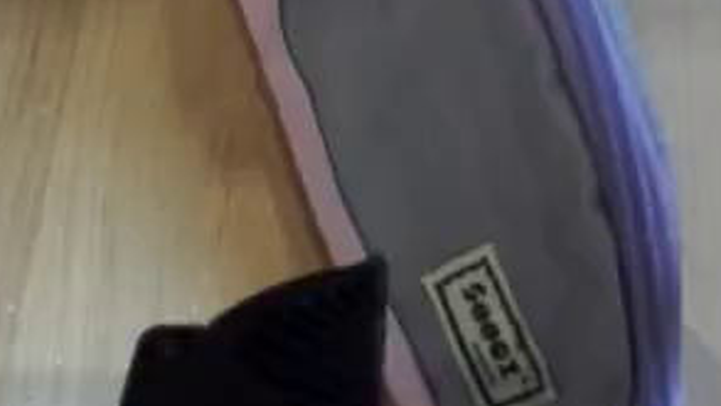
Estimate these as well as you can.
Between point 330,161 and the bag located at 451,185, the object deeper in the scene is point 330,161.
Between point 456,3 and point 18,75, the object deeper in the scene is point 18,75.
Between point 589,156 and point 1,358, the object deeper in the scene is point 1,358.
